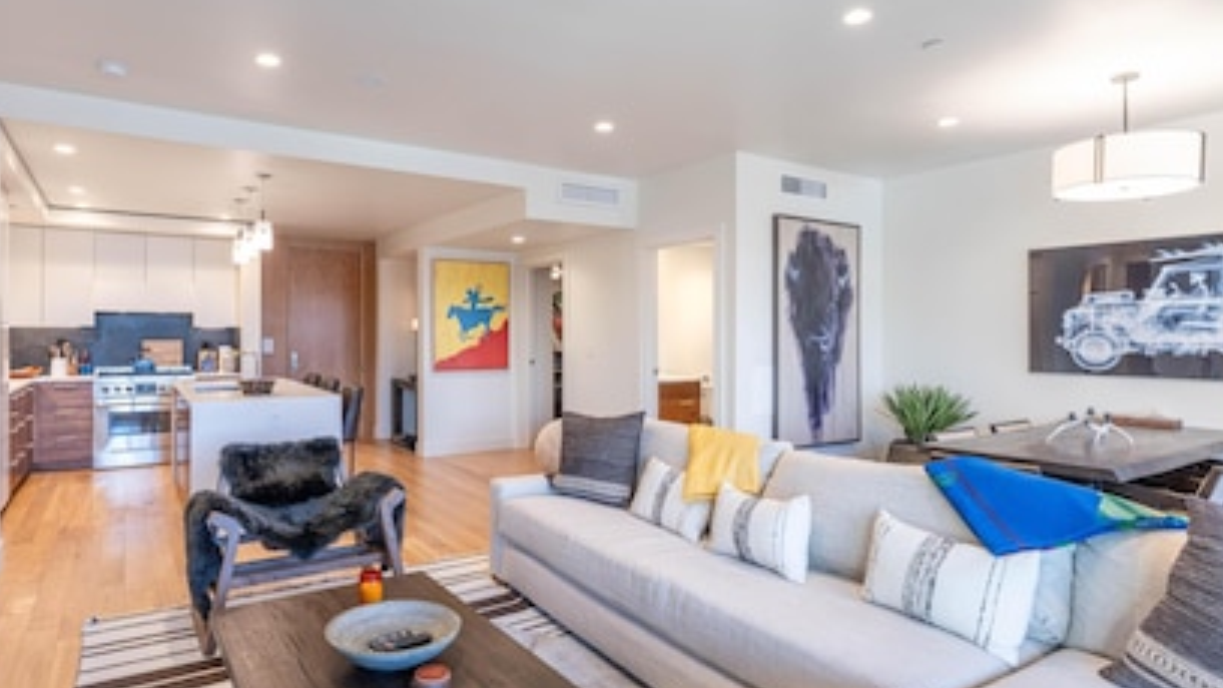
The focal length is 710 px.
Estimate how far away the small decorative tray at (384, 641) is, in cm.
201.8
